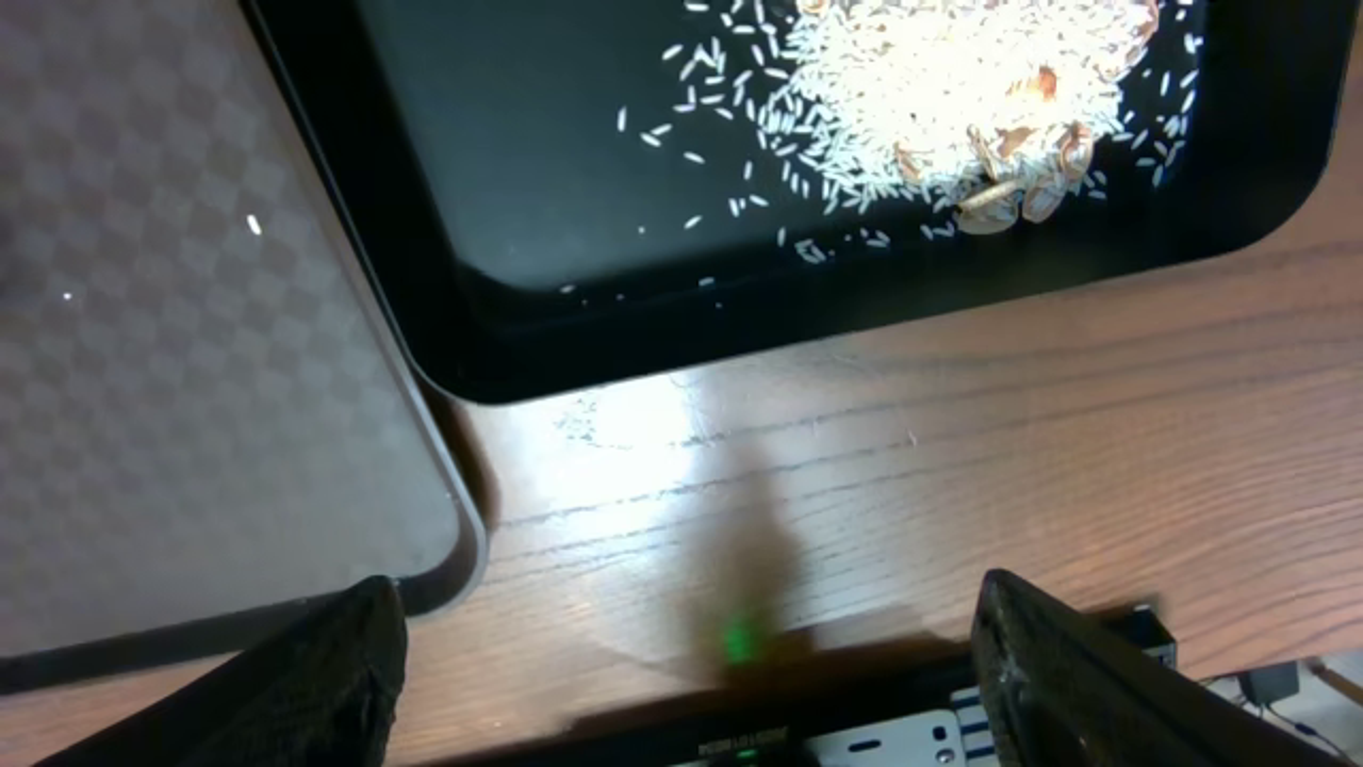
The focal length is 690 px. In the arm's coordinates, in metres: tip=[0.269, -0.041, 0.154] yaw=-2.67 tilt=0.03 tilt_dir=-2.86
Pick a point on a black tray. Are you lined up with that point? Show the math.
Black tray: pixel (642, 320)
Spot straight below the gripper: (663, 280)
Offset right in the image ≈ -0.008 m
Offset up in the image ≈ -0.013 m
Image right, in the arm's axes = (cos(yaw), sin(yaw)) = (cos(-2.67), sin(-2.67)) = (-0.891, -0.454)
Image up, in the arm's axes = (-sin(yaw), cos(yaw)) = (0.454, -0.891)
Move = offset right × image right + offset up × image up = -0.008 × (-0.891, -0.454) + (-0.013) × (0.454, -0.891) = (0.001, 0.015) m
Goal = tip + move = (0.269, -0.041) + (0.001, 0.015) = (0.270, -0.026) m
Distance to move = √(0.001² + 0.015²) = 0.015 m
Lined up (within 0.02 m)? 0.015 < 0.02, so yes
